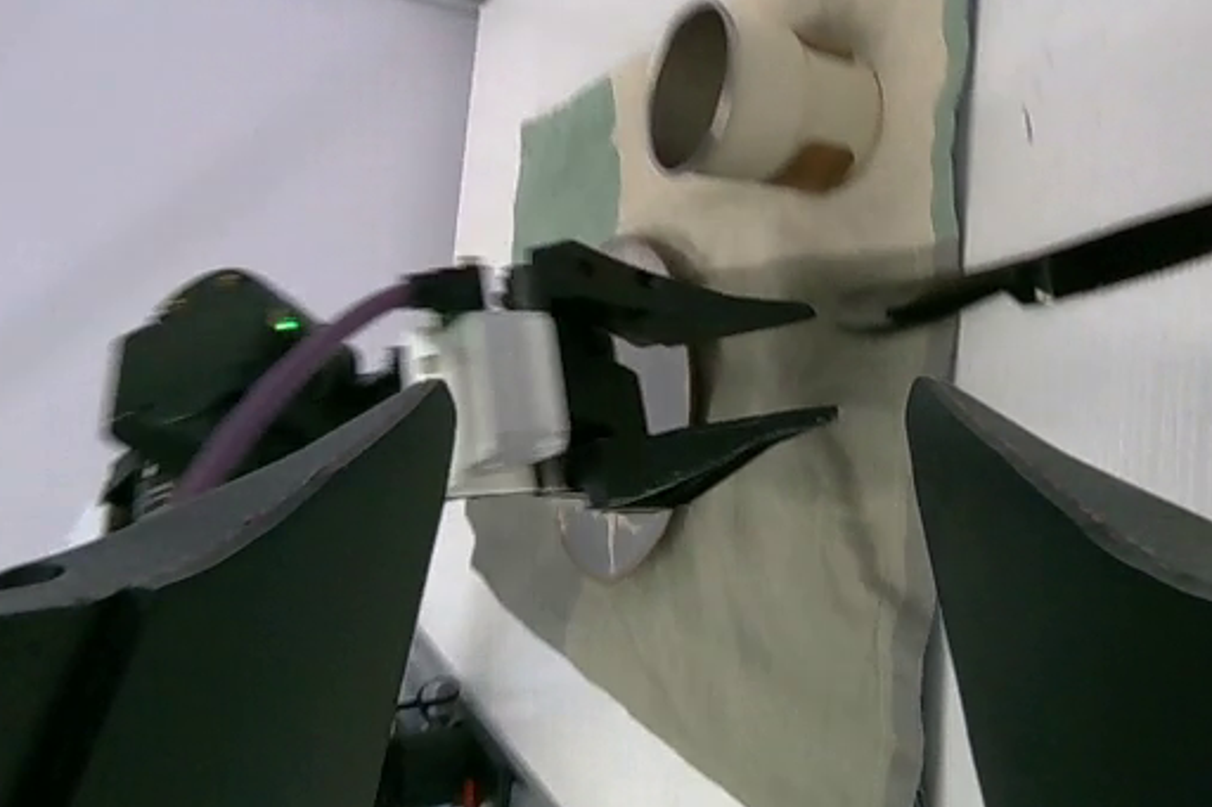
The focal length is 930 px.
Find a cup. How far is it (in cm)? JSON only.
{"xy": [749, 102], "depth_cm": 37.2}
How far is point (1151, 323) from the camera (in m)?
0.287
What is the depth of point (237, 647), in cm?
7.7
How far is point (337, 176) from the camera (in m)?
1.045
